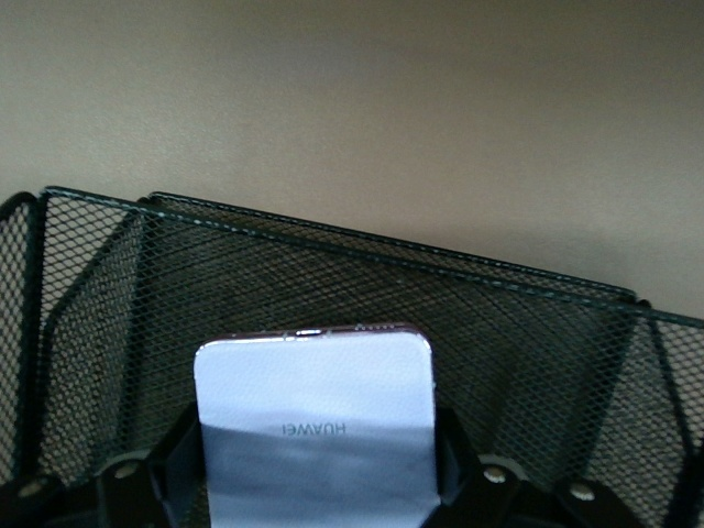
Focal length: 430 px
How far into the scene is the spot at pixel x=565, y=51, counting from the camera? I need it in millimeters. 191
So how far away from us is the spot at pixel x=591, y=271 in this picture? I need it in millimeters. 200
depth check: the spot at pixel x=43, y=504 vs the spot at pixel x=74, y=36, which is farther spot at pixel x=74, y=36
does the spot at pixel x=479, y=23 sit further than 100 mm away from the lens Yep.
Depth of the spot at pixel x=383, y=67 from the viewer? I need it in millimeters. 194
